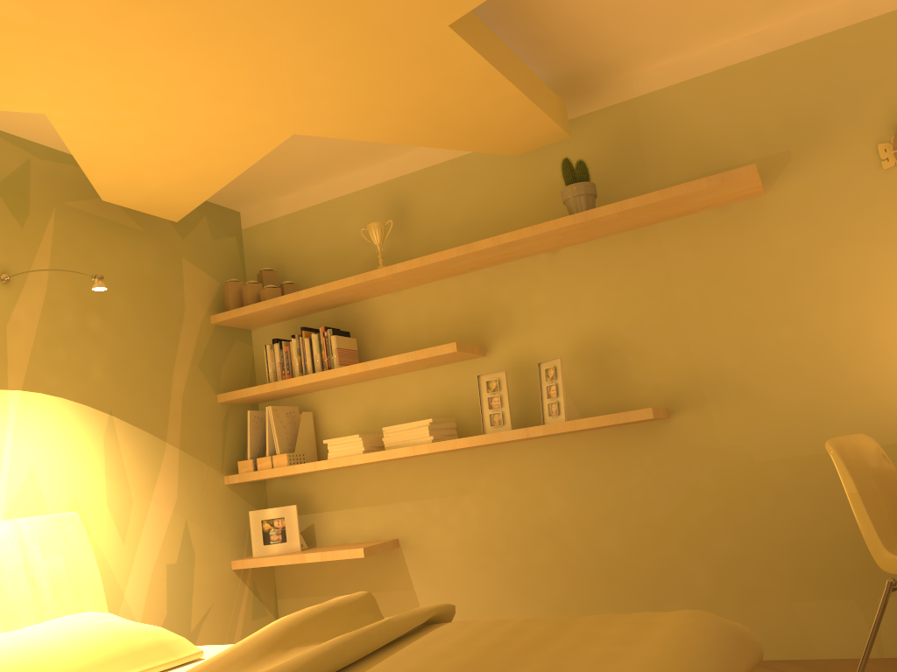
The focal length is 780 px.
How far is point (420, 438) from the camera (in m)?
3.445
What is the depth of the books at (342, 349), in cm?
367.1
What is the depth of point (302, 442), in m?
3.728
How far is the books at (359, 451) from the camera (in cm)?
360.0
